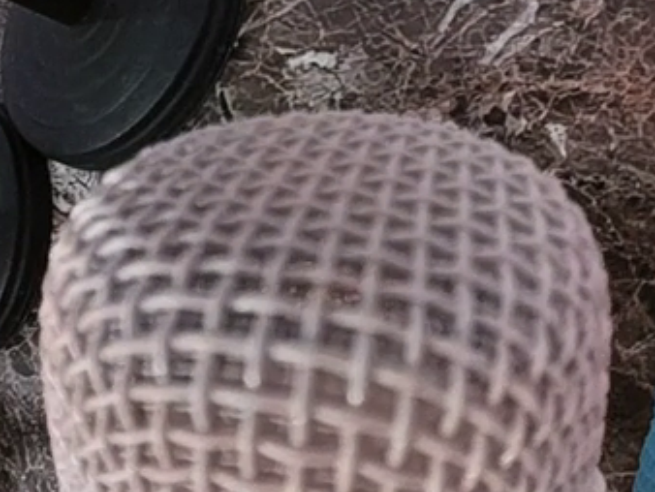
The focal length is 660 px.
1. Determine whether the pink microphone at (328, 394) is located at a distance greater than 0.07 m from the camera.
No
2. Depth reading at the point at (43, 264)? In m, please.
0.233 m
3. Tell me how far into the scene the point at (72, 163) sits, measured from the camera. In m, please.
0.217 m
4. What's the 3D distance the point at (126, 61) to the pink microphone at (328, 394)? In m, please.
0.178 m
5. How far apart, point to point, are the point at (464, 308) and the point at (43, 264)? In m, please.
0.214 m
